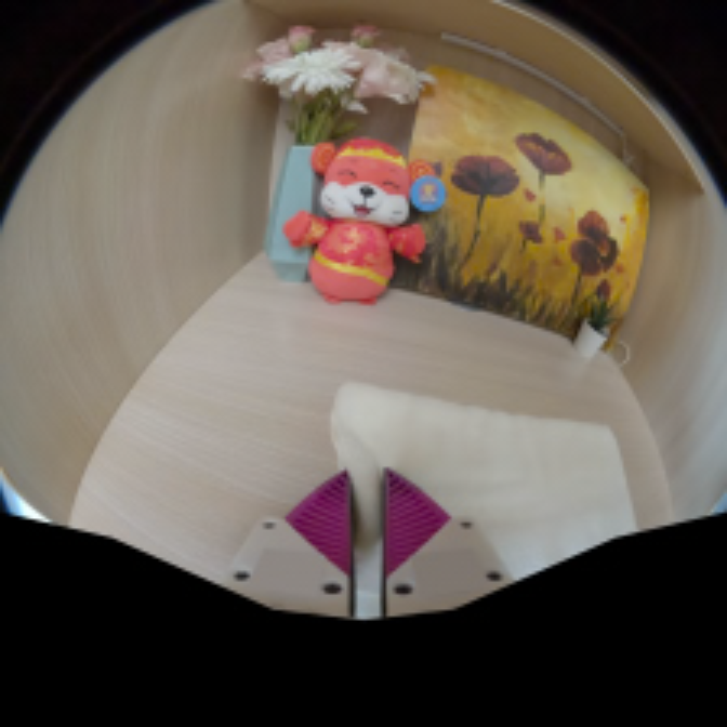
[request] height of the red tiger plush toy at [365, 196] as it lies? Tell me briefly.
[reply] The red tiger plush toy at [365, 196] stands 0.199 metres high.
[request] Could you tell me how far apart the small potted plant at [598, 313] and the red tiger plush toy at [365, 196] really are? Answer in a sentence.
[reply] The red tiger plush toy at [365, 196] lies at a distance from the small potted plant at [598, 313] of about 0.423 metres.
